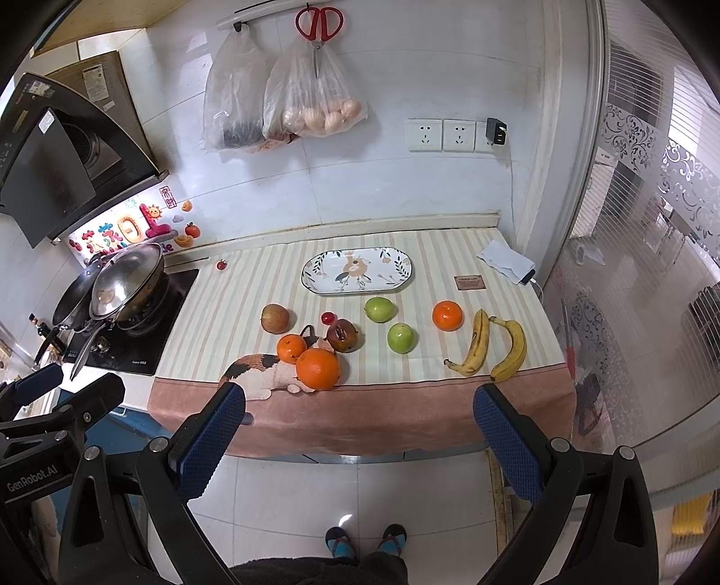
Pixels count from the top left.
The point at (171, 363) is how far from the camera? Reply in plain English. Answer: About 0.592 m from the camera.
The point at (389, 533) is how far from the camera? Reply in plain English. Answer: About 0.844 m from the camera.
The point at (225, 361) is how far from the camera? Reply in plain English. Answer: About 0.585 m from the camera.
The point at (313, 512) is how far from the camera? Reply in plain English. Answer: About 0.949 m from the camera.
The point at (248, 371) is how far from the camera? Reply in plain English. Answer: About 0.563 m from the camera.
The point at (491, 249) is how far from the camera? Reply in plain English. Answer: About 0.699 m from the camera.
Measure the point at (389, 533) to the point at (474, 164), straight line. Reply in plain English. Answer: It's about 1.343 m.
